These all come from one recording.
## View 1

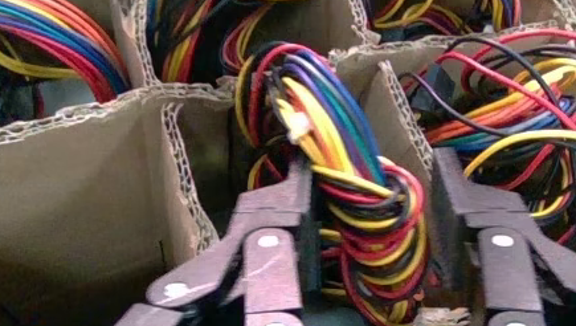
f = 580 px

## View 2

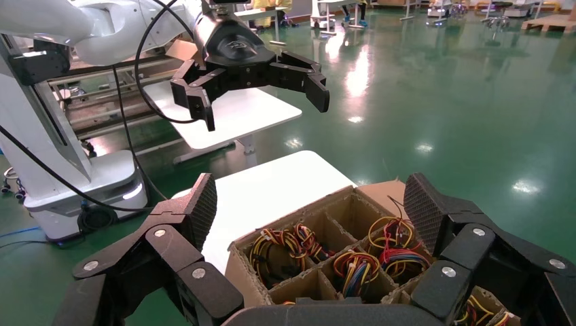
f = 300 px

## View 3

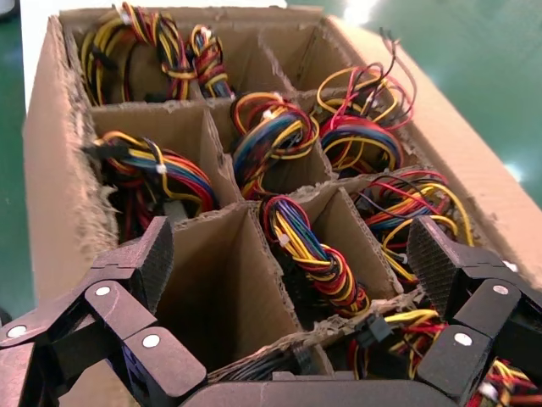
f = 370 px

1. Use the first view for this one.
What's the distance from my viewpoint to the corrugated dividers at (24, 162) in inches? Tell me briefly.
6.9 inches or so.
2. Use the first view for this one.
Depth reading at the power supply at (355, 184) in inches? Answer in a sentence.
It's roughly 5.2 inches from the lens.
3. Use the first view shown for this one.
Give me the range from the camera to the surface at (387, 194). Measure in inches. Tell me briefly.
Maybe 5.2 inches.
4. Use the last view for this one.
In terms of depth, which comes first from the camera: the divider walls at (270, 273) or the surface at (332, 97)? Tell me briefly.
Going with the divider walls at (270, 273).
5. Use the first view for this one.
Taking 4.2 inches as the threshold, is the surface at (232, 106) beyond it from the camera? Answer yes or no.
Yes.
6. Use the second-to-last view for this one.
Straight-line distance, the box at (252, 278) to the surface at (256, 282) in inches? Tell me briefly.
Just about 0.4 inches.
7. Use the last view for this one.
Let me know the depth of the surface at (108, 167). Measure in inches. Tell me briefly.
Roughly 9.6 inches from the viewpoint.
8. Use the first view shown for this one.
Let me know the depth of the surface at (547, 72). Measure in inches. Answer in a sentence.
It's 7.3 inches away.
